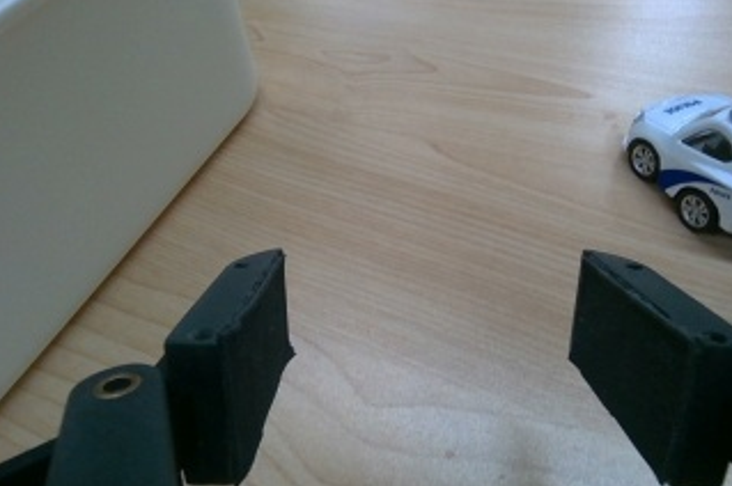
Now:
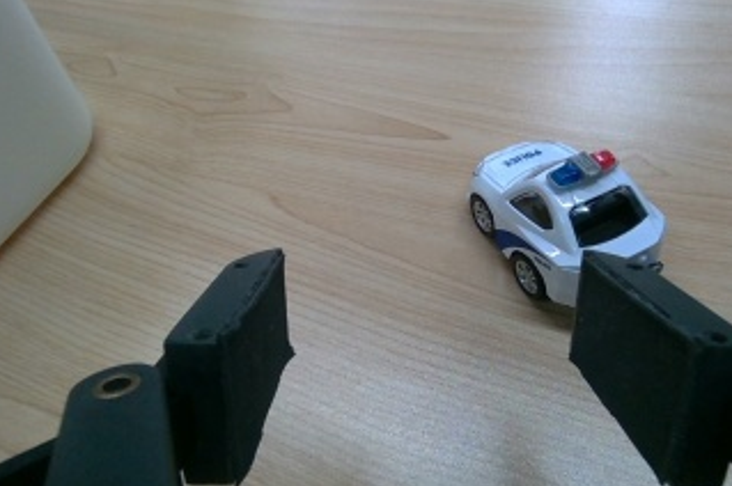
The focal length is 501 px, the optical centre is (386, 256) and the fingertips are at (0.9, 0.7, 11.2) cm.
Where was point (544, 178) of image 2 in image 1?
[725, 115]
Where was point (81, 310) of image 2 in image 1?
[269, 236]
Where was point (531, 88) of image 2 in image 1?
[663, 53]
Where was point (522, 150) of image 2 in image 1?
[680, 100]
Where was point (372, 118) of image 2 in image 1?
[515, 78]
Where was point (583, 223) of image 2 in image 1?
out of view
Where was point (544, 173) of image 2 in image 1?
[722, 112]
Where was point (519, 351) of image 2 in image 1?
[689, 277]
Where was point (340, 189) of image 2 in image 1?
[496, 138]
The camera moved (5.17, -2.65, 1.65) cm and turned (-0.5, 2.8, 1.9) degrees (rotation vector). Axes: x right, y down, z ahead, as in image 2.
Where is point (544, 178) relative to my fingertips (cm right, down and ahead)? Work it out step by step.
In image 1: (725, 115)
Lens distortion: small
With the camera's turn undone = (725, 115) rotated by (0.5, -2.8, -1.9) degrees = (686, 104)
Disparity in x = 686 − 544 = 142 px
Pixels from centre = 686 − 386 = 300 px
Depth = (focal length × move right − pixels from centre × move ahead) ÷ disparity = (501 × 5.17 − 300 × 1.65) ÷ 142 = (2590.17 − 495) ÷ 142 = 2095.17 ÷ 142 = 14.8 cm
Right of the camera = (x − centre x) × depth ÷ focal length = (544 − 386) × 14.8 ÷ 501 = 4.7 cm
Down from the camera = (y − centre y) × depth ÷ focal length = (178 − 256) × 14.8 ÷ 501 = -2.3 cm
From the fingertips = (right, down, depth) − fingertips = (4.7, -2.3, 14.8) − (0.9, 0.7, 11.2) = (3.8, -3.0, 3.6) cm
Would closing now pinch that exact spot? no
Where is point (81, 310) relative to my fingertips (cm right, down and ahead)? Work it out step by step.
In image 1: (269, 236)
Lens distortion: small
With the camera's turn undone = (269, 236) rotated by (0.5, -2.8, -1.9) degrees = (242, 236)
Disparity in x = 242 − 81 = 161 px
Pixels from centre = 242 − 386 = -144 px
Depth = (focal length × move right − pixels from centre × move ahead) ÷ disparity = (501 × 5.17 − (-144) × 1.65) ÷ 161 = (2590.17 − (-237.6)) ÷ 161 = 2827.77 ÷ 161 = 17.6 cm
Right of the camera = (x − centre x) × depth ÷ focal length = (81 − 386) × 17.6 ÷ 501 = -10.7 cm
Down from the camera = (y − centre y) × depth ÷ focal length = (310 − 256) × 17.6 ÷ 501 = 1.9 cm
From the fingertips = (right, down, depth) − fingertips = (-10.7, 1.9, 17.6) − (0.9, 0.7, 11.2) = (-11.6, 1.2, 6.4) cm
Would closing now pinch that exact spot? no
